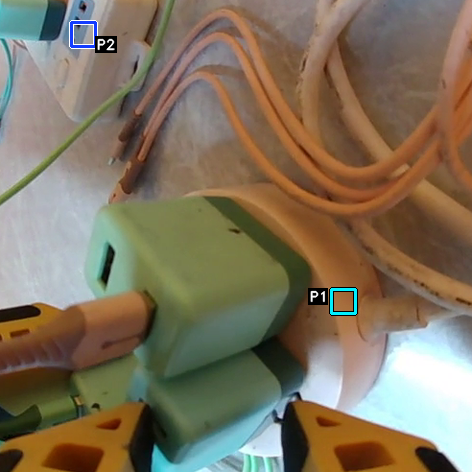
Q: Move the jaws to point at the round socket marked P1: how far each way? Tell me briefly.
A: I'd say 32mm right and 12mm up.
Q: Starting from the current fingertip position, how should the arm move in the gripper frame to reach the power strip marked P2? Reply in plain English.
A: To get to the power strip marked P2: 73mm left, 76mm up and 155mm forward.
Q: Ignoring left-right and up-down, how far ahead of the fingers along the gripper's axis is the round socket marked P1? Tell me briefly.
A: 24mm from the fingertips.
